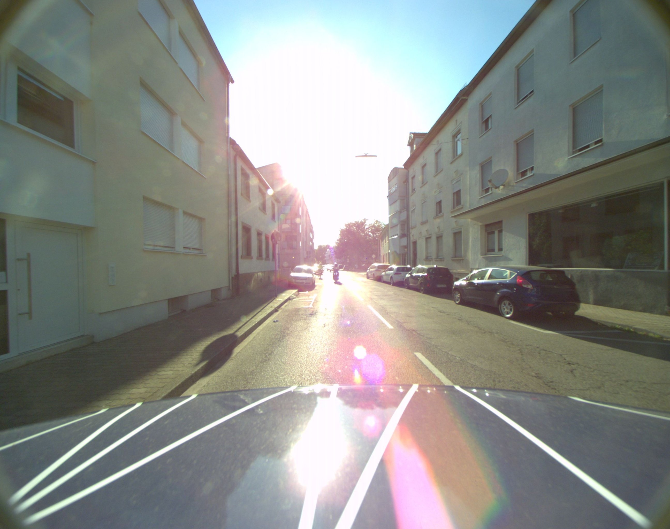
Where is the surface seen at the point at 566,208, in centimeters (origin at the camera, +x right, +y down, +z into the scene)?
(803, -204, 822)

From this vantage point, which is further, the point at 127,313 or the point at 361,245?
the point at 361,245

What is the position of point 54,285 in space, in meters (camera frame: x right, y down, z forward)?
(-4.77, 0.32, 3.98)

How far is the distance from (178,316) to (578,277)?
42.8ft

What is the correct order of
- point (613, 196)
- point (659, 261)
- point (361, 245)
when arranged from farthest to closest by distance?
1. point (361, 245)
2. point (613, 196)
3. point (659, 261)

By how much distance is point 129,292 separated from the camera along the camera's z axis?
204 inches

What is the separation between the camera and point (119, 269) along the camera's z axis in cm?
493

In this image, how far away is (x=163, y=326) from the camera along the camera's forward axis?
6.18 m

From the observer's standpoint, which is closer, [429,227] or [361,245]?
[429,227]

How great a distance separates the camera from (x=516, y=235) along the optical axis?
10.4 meters

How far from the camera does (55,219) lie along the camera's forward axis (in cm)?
383

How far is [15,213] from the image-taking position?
131 inches

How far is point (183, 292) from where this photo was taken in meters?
7.17

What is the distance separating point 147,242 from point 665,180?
12965 mm

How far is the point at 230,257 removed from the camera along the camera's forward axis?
10.5 m

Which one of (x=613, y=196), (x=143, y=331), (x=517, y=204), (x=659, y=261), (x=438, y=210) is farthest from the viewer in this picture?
(x=438, y=210)

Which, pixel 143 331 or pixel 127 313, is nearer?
pixel 127 313

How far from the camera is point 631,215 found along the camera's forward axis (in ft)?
28.2

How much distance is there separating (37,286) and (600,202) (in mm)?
13501

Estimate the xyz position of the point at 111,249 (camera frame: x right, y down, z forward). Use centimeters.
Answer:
(-453, -35, 475)

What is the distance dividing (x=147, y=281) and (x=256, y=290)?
818 cm

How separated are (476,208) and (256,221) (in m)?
12.6

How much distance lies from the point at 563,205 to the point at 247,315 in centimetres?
1151
